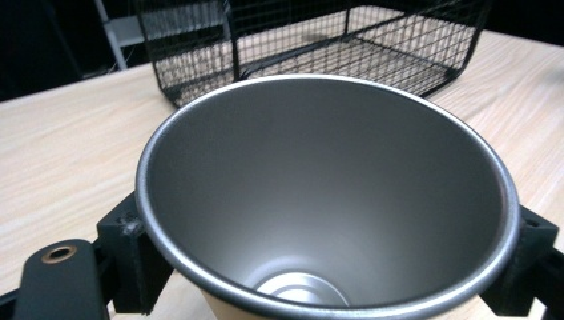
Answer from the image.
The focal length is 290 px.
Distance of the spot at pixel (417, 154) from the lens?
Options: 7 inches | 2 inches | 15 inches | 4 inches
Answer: 4 inches
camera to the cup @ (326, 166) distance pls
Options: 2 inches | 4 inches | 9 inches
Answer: 4 inches
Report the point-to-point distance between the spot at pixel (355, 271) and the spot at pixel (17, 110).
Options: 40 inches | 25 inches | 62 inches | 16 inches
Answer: 16 inches
